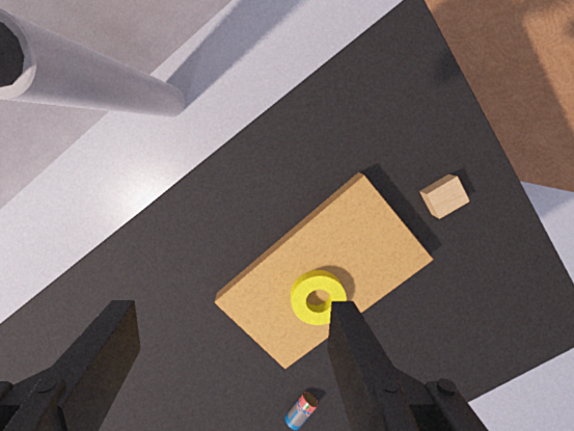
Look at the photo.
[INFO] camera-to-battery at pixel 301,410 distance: 0.472 meters
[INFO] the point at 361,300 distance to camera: 0.428 meters
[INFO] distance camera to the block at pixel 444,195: 0.408 meters
